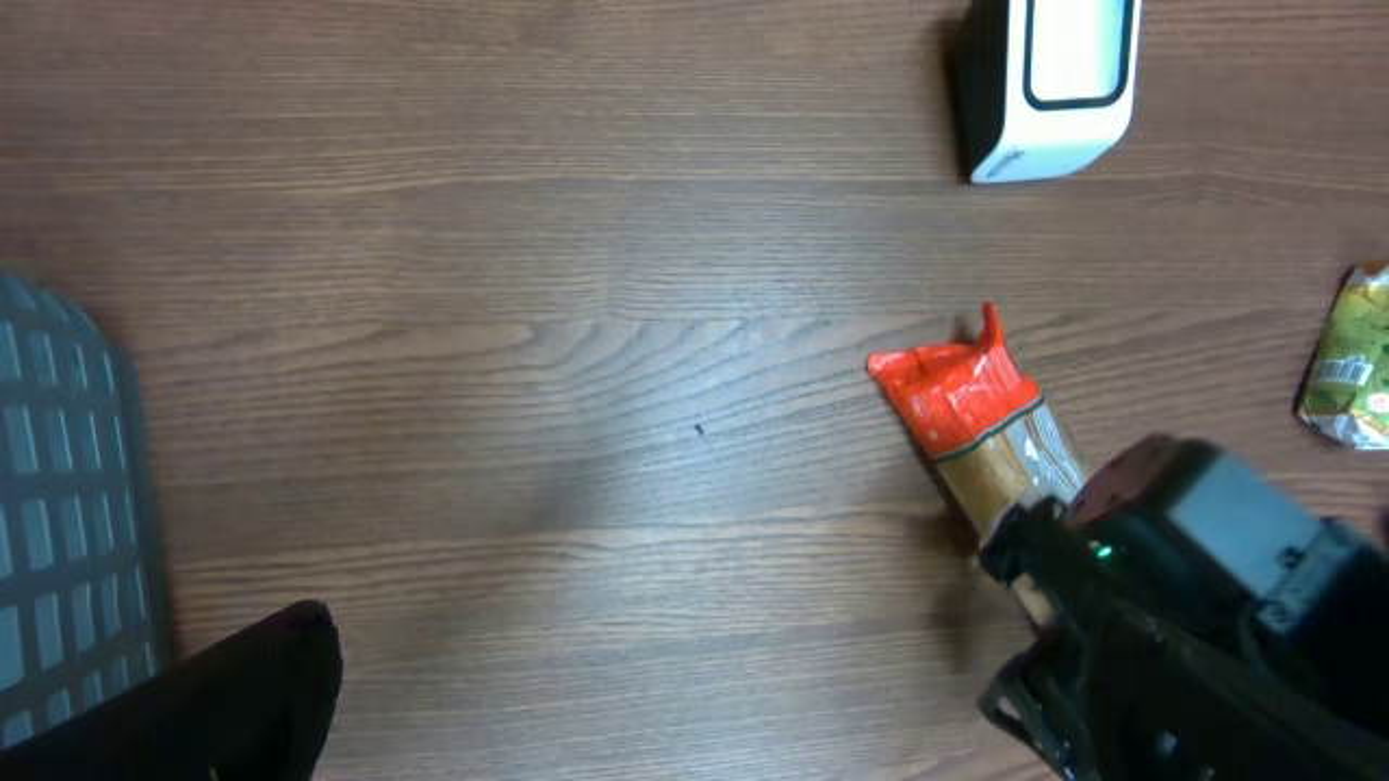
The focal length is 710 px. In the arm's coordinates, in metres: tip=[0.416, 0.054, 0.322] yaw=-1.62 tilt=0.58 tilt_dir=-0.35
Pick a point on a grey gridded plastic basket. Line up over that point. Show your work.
Grey gridded plastic basket: at (83, 628)
Where the gripper would land: (587, 501)
Offset right in the image ≈ -0.205 m
Offset up in the image ≈ -0.046 m
Image right, in the arm's axes = (cos(yaw), sin(yaw)) = (cos(-1.62), sin(-1.62)) = (-0.049, -0.999)
Image up, in the arm's axes = (-sin(yaw), cos(yaw)) = (0.999, -0.049)
Move = offset right × image right + offset up × image up = -0.205 × (-0.049, -0.999) + (-0.046) × (0.999, -0.049) = (-0.036, 0.207) m
Goal = tip + move = (0.416, 0.054) + (-0.036, 0.207) = (0.380, 0.261) m
Distance to move = √((-0.036)² + 0.207²) = 0.210 m
Lined up already (within 0.02 m)? 0.210 ≥ 0.02, so no
